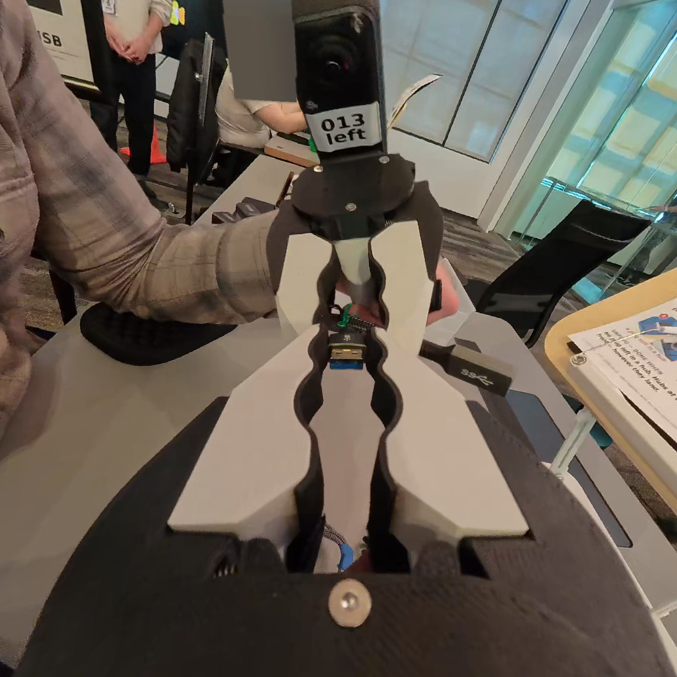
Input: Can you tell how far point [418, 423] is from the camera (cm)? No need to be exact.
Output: around 8 cm
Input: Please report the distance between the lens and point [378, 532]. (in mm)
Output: around 300 mm
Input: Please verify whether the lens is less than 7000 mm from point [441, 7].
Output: yes
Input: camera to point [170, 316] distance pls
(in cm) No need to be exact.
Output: around 41 cm
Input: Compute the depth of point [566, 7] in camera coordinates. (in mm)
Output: around 4023 mm
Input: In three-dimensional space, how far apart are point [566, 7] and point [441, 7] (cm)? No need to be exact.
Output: around 136 cm
